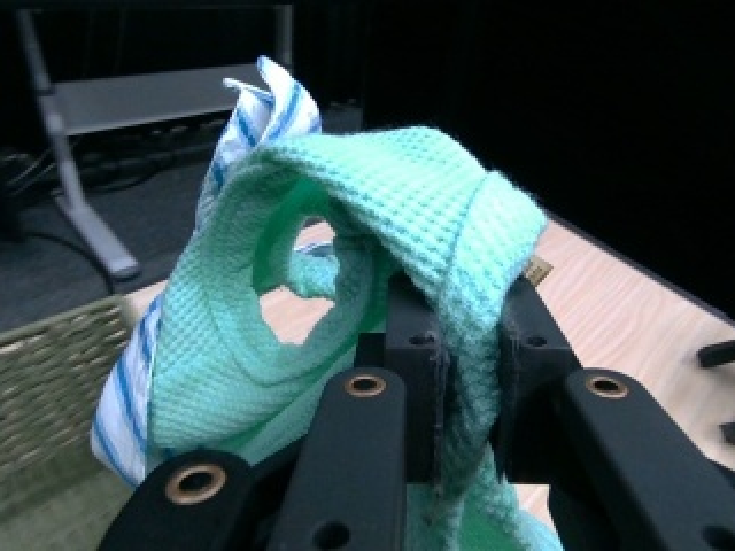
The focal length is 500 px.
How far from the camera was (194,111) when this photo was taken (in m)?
1.82

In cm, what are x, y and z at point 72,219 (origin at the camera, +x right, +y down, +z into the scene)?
(-89.7, -17.2, 160.0)

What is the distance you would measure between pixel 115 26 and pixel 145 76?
7.74 inches

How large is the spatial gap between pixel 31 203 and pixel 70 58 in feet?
1.59

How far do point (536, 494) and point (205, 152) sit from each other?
1.95m

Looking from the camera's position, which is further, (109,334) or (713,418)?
(713,418)

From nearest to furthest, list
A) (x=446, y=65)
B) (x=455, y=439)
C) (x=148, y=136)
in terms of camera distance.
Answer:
(x=455, y=439) < (x=446, y=65) < (x=148, y=136)

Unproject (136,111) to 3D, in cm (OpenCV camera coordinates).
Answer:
(-75.9, -54.4, 171.5)

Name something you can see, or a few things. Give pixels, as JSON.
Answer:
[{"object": "green cloth", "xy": [384, 230]}]

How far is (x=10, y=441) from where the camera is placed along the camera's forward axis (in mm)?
330

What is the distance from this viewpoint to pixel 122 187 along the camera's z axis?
1841 mm

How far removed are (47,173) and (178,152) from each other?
0.44 metres

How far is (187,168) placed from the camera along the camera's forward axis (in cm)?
197.9

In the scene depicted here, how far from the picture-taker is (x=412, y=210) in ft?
0.29

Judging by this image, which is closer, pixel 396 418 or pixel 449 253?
pixel 396 418

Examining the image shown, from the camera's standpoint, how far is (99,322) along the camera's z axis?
1.046ft

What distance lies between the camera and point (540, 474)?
76 mm

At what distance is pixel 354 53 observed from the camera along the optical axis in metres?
2.41
